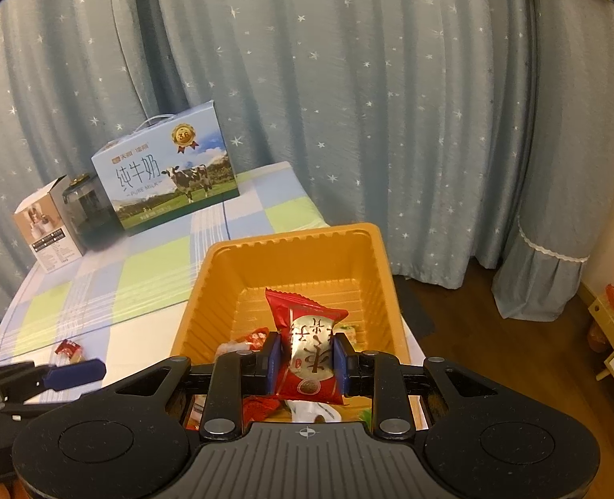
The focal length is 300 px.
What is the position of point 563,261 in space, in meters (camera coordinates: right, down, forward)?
(0.968, 0.024, 0.823)

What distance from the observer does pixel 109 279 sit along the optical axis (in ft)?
1.549

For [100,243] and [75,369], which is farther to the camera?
[100,243]

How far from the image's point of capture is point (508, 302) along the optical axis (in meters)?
1.085

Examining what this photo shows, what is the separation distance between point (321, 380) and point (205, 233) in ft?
1.490

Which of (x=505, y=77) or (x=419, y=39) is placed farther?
(x=505, y=77)

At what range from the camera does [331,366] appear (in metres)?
0.127

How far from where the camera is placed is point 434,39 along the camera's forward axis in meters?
0.691

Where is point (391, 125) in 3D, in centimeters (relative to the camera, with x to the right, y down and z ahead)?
(27.4, -40.7, 89.3)

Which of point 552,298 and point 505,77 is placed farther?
point 552,298

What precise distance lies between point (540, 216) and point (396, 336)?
98.8cm

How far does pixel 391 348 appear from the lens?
0.231 metres

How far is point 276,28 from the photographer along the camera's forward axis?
0.596 metres

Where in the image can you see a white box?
[47, 227]

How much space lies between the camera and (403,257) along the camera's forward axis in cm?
125.9

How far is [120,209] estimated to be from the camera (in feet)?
1.792

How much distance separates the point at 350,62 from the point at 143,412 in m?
0.857

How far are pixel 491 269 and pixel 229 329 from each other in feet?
4.513
